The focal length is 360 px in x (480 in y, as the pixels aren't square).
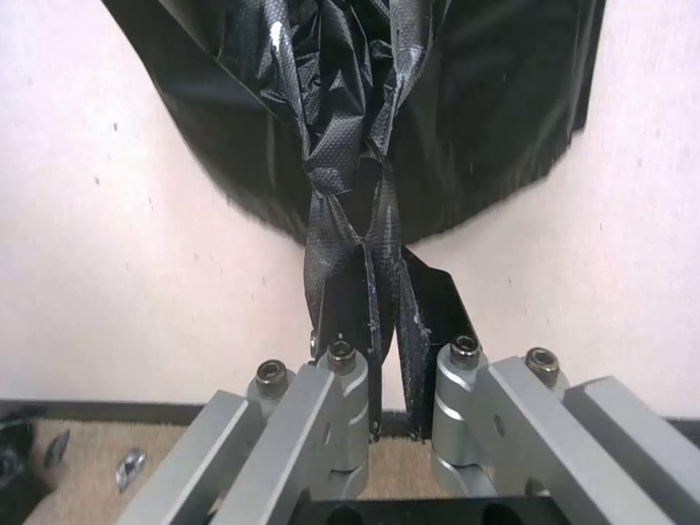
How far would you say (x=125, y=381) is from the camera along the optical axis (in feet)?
2.155

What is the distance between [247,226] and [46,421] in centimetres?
78.0

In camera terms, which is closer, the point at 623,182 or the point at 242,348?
the point at 623,182

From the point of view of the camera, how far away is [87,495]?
0.680 meters

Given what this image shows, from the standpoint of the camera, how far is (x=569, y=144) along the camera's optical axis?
0.898 ft

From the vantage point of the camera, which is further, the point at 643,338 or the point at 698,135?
the point at 643,338

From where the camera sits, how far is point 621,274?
1.114 feet

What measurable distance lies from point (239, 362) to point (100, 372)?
1.029 feet

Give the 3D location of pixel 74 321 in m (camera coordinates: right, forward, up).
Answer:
(-0.445, 0.565, -0.074)

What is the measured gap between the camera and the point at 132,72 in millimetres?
306

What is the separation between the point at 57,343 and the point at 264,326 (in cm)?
42.4

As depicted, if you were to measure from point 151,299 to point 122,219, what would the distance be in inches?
4.42

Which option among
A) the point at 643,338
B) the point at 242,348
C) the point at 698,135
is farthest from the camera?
the point at 242,348

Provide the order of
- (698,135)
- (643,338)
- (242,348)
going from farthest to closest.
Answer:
1. (242,348)
2. (643,338)
3. (698,135)

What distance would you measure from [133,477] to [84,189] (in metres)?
0.482

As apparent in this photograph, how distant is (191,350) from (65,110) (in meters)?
0.305

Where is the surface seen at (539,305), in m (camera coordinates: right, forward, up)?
(0.205, 0.380, -0.036)

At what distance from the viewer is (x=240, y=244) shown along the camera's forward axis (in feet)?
1.325

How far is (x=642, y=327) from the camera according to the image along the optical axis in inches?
14.68

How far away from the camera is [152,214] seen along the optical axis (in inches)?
15.76

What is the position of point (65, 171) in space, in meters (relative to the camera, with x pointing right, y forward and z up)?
(-0.314, 0.386, 0.074)

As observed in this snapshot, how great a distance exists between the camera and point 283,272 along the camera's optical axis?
1.370 feet

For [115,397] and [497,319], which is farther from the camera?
[115,397]
